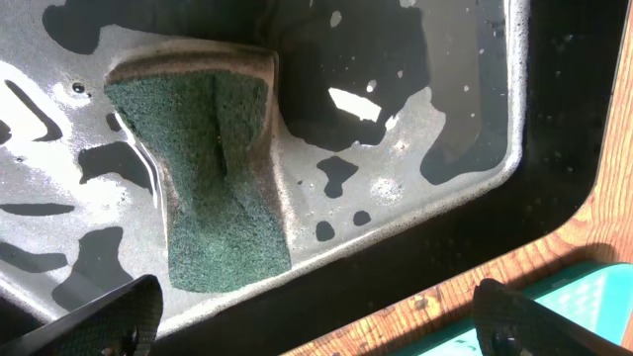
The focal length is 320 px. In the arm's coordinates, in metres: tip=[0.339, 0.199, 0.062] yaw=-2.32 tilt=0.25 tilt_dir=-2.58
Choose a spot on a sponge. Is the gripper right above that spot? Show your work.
Sponge: pixel (190, 89)
Going straight down, the gripper lands at: (282, 185)
Gap right in the image: about -0.029 m
Gap up in the image: about 0.053 m
Image right, in the arm's axes = (cos(yaw), sin(yaw)) = (cos(-2.32), sin(-2.32)) = (-0.681, -0.732)
Image up, in the arm's axes = (-sin(yaw), cos(yaw)) = (0.732, -0.681)
Move = gap right * image right + gap up * image up = -0.029 * (-0.681, -0.732) + 0.053 * (0.732, -0.681) = (0.059, -0.015) m
Target = tip + move = (0.339, 0.199) + (0.059, -0.015) = (0.398, 0.184) m
Distance to move = sqrt(0.059^2 + (-0.015)^2) = 0.061 m
Lined up (within 0.02 m)? 0.061 >= 0.02, so no
